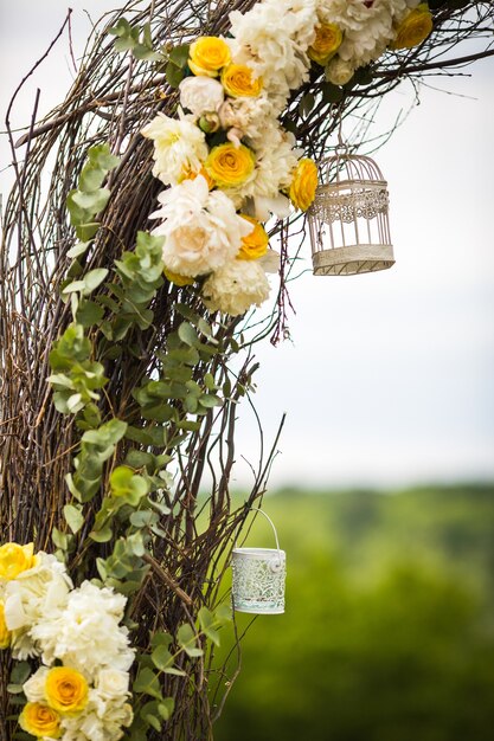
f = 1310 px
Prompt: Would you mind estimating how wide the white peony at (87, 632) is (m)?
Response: 0.107

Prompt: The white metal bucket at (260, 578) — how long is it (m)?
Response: 0.153

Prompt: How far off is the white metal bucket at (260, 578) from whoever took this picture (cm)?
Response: 196.6

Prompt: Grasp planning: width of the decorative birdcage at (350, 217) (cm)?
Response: 11.6

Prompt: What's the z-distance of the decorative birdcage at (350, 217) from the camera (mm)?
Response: 1904

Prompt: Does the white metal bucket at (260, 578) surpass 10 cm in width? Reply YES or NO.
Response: NO

